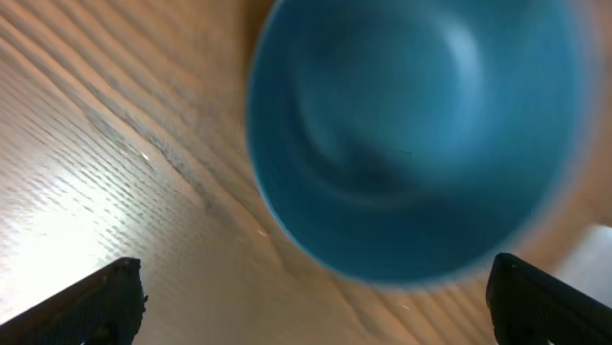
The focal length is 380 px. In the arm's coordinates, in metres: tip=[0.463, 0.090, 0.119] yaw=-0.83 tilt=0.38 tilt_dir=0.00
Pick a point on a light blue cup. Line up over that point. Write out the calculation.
Light blue cup: pixel (420, 105)
Spot straight below the gripper: (246, 159)
Error right in the image ≈ 0.107 m
Error up in the image ≈ 0.030 m
Image right, in the arm's axes = (cos(yaw), sin(yaw)) = (cos(-0.83), sin(-0.83)) = (0.675, -0.738)
Image up, in the arm's axes = (-sin(yaw), cos(yaw)) = (0.738, 0.675)
Move = error right × image right + error up × image up = 0.107 × (0.675, -0.738) + 0.030 × (0.738, 0.675) = (0.094, -0.059) m
Goal = tip + move = (0.463, 0.090) + (0.094, -0.059) = (0.557, 0.031) m
Distance to move = √(0.094² + (-0.059)²) = 0.111 m
Lined up before the move (within 0.02 m)? 0.111 ≥ 0.02, so no
